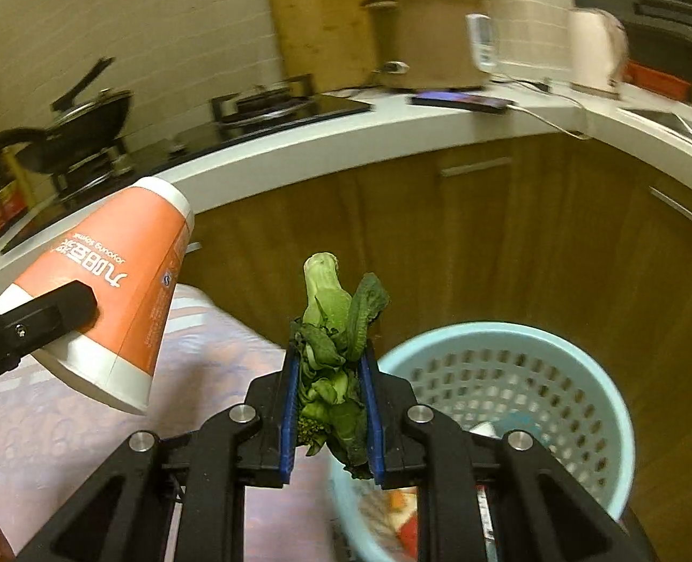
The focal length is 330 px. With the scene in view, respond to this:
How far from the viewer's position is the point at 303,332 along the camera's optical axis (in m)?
0.116

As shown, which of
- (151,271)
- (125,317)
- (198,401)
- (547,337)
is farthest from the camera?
(547,337)

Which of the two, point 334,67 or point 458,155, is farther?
point 334,67

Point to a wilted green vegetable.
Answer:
(335, 346)

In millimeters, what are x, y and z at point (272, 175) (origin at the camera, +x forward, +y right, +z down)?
(381, -89, -128)

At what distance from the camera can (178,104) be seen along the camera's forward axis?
738mm

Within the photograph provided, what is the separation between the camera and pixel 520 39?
29.03 inches

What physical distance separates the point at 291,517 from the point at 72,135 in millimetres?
658

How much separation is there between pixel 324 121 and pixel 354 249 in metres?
0.195

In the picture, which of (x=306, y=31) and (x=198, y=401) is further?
(x=306, y=31)

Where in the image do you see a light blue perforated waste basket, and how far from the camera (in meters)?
(519, 385), 0.328 meters

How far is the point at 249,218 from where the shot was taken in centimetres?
41.5

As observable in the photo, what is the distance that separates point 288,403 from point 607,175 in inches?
25.41

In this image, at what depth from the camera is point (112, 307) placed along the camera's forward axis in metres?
0.119

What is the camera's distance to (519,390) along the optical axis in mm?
331

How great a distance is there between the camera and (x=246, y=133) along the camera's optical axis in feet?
1.410

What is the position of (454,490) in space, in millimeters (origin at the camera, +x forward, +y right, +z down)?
(54, 22, 42)

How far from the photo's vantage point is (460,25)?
17.51 inches

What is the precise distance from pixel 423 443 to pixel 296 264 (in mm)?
423
